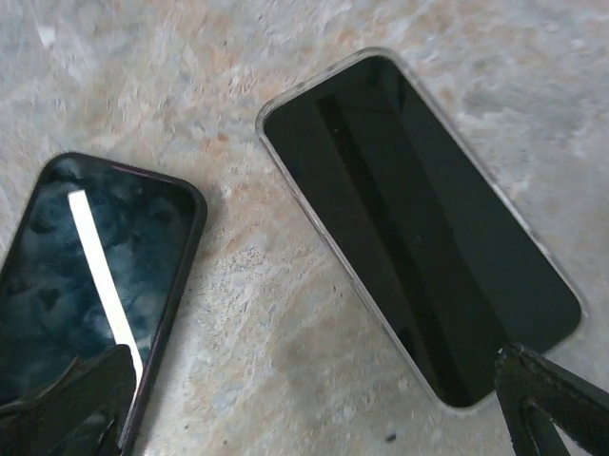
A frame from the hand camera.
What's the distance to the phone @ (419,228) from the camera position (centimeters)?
15.4 cm
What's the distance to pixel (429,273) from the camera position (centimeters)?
15.0 cm
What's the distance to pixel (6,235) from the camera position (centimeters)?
16.5 cm
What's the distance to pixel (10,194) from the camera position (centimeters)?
16.8 cm
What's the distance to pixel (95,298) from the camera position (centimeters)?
14.9 cm
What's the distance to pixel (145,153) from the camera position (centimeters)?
17.1 cm
